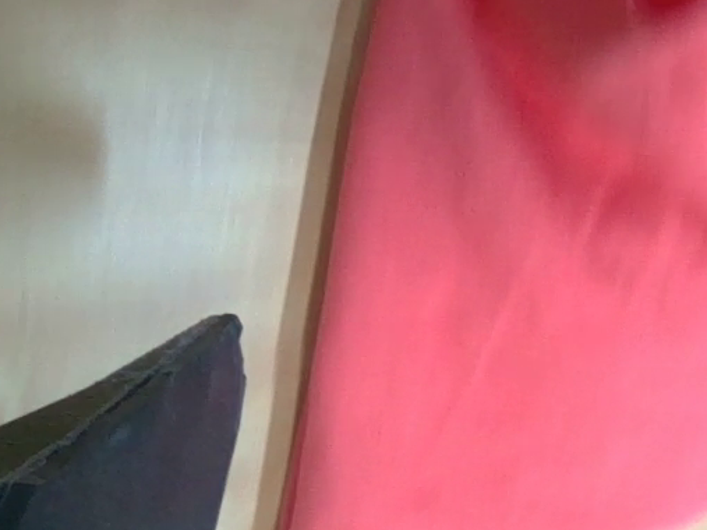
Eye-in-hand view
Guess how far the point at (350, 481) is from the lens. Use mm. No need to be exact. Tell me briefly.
Approximately 237 mm.
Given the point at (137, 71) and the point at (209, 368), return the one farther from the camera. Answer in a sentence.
It's the point at (137, 71).
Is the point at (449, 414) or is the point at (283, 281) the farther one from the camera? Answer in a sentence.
I think the point at (449, 414).
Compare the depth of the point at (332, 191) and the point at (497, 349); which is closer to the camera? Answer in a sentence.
The point at (332, 191) is the nearer one.
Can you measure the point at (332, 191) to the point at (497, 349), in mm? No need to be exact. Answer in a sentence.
It comes to 72 mm.
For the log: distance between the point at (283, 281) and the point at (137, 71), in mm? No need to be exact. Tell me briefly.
roughly 59 mm
